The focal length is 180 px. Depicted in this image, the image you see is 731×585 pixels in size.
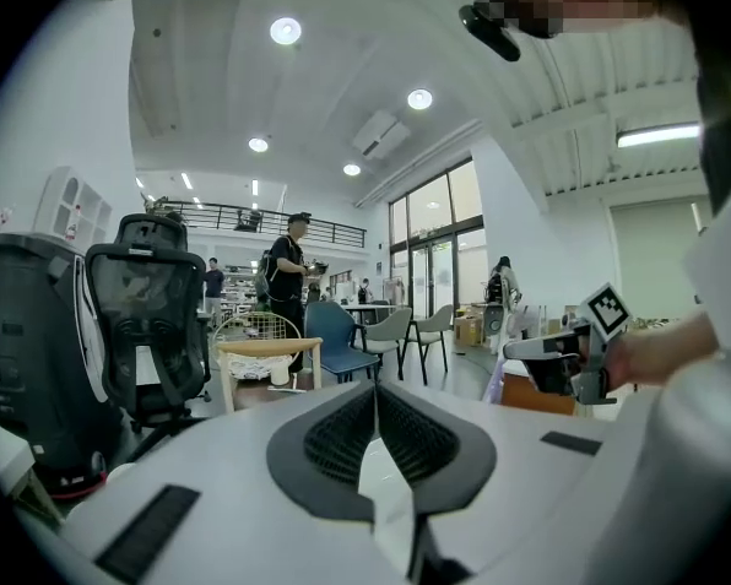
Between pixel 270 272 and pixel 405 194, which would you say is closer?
pixel 270 272

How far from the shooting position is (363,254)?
6.73 meters

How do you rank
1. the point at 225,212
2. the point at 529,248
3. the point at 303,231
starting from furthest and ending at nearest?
the point at 225,212
the point at 529,248
the point at 303,231

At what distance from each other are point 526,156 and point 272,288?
9.377 ft

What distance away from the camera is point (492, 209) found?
122.20 inches

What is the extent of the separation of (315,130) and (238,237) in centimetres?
377.9

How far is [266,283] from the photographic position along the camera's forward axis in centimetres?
145.4

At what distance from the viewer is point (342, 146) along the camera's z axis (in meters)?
4.75

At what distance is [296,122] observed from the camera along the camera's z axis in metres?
3.84

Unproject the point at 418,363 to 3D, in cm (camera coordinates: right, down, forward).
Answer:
(68.5, 92.7, 227.0)

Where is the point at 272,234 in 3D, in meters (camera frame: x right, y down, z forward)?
(-2.854, -1.761, 5.266)

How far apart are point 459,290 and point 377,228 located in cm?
381.9

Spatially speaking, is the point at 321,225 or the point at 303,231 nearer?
the point at 303,231

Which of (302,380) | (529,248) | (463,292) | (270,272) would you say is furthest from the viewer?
(463,292)

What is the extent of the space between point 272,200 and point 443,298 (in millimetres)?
6182

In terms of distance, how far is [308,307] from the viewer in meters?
1.37

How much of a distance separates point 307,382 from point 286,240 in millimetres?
1198

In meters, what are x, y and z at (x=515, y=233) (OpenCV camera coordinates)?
(2.752, -1.080, 2.744)

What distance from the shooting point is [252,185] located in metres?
4.99

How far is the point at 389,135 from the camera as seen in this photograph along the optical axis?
3982mm

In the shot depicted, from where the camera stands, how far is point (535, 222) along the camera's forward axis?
2.42 meters

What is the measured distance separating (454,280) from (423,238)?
5.258ft
